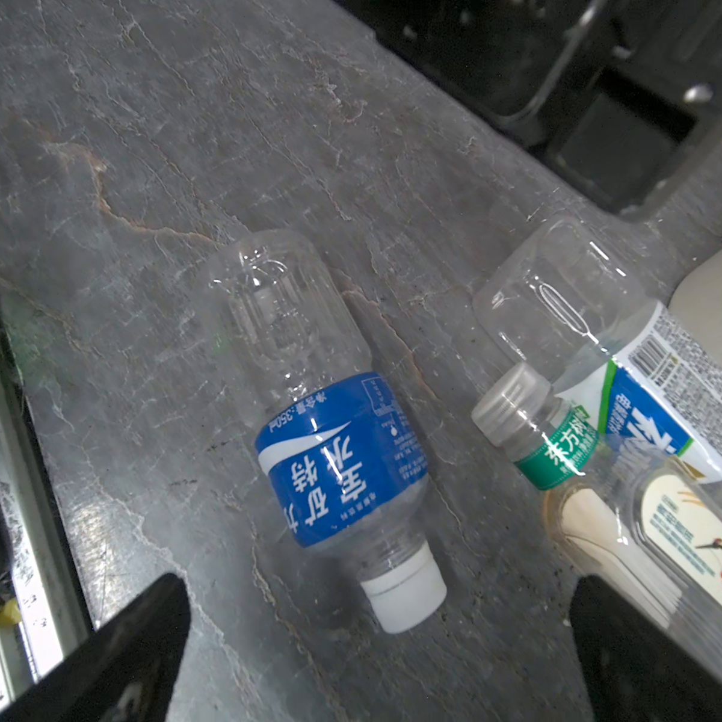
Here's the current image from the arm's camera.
> When handing tools across in bottom-to-top image order, which of the blue-labelled bottle seen at (338, 447) or the white-capped bottle seen at (562, 311) passes over first?
The blue-labelled bottle
> Dragging the mouse pointer from the blue-labelled bottle seen at (338, 447) to the white-capped bottle seen at (562, 311) in this image, which way would it move, left or right?
Right
> If pixel rows were numbered from the bottom of the photo upward, which of the blue-labelled bottle seen at (338, 447) or the white-capped bottle seen at (562, 311) would sit on a higher-numbered row?
The white-capped bottle
> If the column index for the white cap seen at (406, 592) were accidentally copied from the white-capped bottle seen at (562, 311), would it be too small or too large, with columns numbered left to right?
Too large
> Suppose the frame were flipped horizontally; would the blue-labelled bottle seen at (338, 447) then be rightward of the bird-label bottle seen at (635, 522)?
Yes
